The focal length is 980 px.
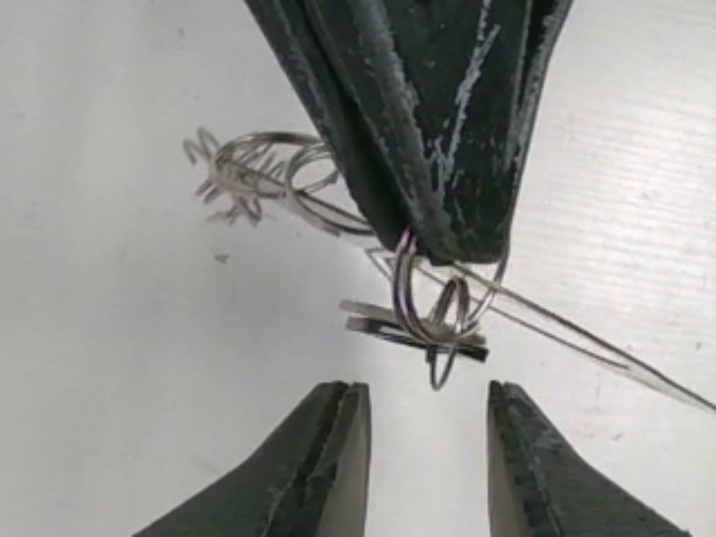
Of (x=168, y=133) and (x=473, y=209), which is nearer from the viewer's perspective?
(x=473, y=209)

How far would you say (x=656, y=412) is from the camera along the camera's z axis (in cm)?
38.4

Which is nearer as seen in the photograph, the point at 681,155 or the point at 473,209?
the point at 473,209

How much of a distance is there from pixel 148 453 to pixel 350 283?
10.0cm

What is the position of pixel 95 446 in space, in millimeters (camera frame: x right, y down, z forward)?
(-98, 67, 373)

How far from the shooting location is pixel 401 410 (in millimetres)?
379

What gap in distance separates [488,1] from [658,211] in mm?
284

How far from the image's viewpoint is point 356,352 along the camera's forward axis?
378 mm

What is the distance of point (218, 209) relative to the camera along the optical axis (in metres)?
0.377

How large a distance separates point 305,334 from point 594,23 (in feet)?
0.554

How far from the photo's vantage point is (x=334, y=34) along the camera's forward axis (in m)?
0.111

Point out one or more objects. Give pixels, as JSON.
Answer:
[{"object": "small rings", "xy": [437, 327]}]

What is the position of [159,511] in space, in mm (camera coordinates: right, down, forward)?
(-74, 92, 374)

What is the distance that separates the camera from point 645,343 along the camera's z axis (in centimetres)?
38.4

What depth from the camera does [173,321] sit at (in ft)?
1.232

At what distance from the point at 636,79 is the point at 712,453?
0.508ft

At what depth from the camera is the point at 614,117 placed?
1.263ft
